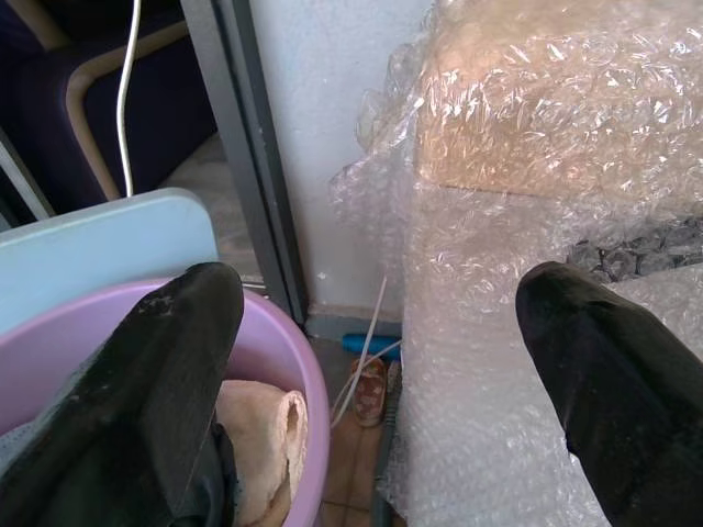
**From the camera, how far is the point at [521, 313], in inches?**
4.0 inches, roughly.

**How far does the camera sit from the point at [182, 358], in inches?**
The depth is 2.7 inches.

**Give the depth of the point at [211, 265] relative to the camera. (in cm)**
9.5 centimeters from the camera.

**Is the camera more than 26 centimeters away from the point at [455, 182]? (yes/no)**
no

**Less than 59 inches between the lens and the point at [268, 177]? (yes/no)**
yes

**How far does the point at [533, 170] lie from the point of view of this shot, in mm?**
149 millimeters, roughly.

